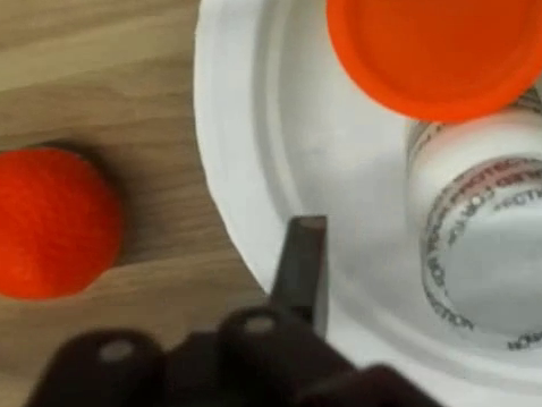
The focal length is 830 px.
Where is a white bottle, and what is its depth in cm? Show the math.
Location: (506, 200)
Endpoints: (489, 115), (536, 345)
Size in the image = √((536 − 489)² + (345 − 115)²) = 235 px
Physical size ≈ 5.0 cm
Distance = focal length × physical size / size in the image = 830 × 5.0 / 235 = 17.7 cm
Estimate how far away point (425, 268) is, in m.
0.170
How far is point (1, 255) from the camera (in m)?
0.216
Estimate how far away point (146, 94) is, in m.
0.245
